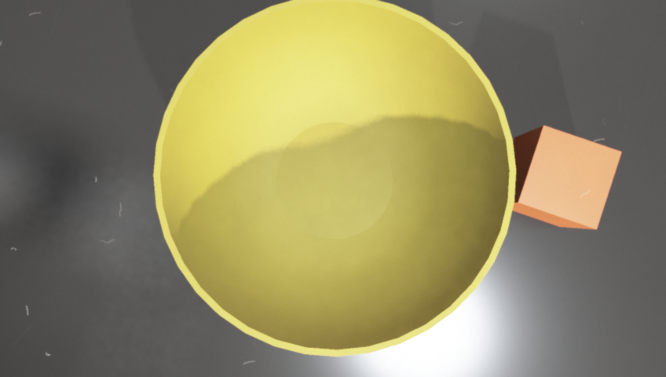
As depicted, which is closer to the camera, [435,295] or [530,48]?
[435,295]

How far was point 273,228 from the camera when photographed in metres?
0.289

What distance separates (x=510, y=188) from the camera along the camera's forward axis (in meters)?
0.235

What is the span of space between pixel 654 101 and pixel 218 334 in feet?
0.951

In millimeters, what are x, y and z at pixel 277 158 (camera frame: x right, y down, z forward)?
(-32, -18, 293)

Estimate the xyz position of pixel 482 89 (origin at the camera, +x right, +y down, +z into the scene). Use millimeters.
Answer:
(71, -47, 240)

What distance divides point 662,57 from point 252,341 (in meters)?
0.293

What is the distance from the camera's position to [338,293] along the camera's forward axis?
0.273 metres

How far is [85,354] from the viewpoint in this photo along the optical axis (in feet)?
0.960

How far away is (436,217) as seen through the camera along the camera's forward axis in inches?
10.92

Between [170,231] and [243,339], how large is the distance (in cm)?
9.2

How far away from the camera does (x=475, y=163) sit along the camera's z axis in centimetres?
26.1

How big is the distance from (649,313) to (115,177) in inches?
12.63

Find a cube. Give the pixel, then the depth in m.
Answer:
(562, 177), 0.255 m

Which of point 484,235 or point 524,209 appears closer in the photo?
point 484,235

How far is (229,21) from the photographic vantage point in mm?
301

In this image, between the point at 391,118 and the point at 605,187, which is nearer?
the point at 605,187

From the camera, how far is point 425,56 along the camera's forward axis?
25.7 centimetres
